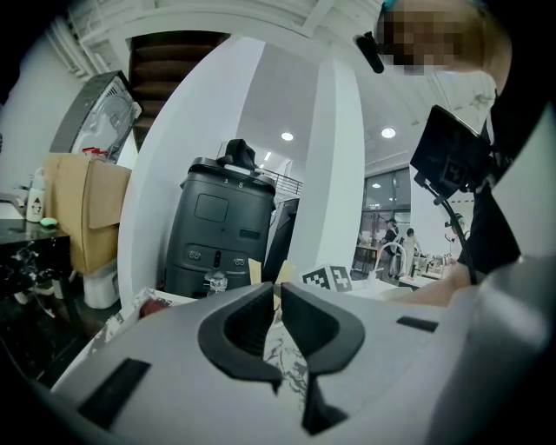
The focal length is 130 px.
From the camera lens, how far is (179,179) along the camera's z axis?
779 millimetres

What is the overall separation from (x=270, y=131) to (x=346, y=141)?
18.222 feet

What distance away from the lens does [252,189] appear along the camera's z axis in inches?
27.39

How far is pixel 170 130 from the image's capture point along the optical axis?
473mm

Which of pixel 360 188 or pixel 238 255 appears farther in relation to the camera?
pixel 238 255

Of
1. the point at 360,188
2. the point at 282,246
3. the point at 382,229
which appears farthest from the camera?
the point at 382,229

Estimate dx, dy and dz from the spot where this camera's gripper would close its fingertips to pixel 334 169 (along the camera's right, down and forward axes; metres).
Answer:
(0.220, -0.260, 0.369)

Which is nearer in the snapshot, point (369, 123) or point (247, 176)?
point (247, 176)

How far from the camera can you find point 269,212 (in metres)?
0.797

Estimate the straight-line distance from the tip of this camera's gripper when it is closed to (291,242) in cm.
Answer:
57.2

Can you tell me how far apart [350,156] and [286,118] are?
16.627 feet

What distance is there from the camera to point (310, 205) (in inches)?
22.78

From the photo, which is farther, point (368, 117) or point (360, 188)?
point (368, 117)

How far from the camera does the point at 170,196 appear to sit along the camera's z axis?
716mm

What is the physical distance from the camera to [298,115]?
154.35 inches

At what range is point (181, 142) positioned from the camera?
626 millimetres

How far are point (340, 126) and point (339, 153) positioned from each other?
0.156 m

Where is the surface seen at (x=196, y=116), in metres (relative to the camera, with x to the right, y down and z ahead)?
(-0.547, -0.716, 0.669)

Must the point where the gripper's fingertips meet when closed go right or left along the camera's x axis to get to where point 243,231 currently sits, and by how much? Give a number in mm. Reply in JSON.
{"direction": "left", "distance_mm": 184}

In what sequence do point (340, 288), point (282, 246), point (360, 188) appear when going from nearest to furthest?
point (340, 288) → point (360, 188) → point (282, 246)

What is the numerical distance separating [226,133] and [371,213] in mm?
6126

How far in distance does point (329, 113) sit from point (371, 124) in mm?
5141

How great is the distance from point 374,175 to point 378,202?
1.378 metres

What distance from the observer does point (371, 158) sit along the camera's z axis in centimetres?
476.7

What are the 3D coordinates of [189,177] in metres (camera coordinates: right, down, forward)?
(-0.459, -0.227, 0.600)

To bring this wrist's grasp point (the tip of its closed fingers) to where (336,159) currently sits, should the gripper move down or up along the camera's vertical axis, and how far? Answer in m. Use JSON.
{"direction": "up", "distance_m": 0.306}

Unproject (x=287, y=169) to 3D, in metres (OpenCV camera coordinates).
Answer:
(0.490, -2.481, 6.028)
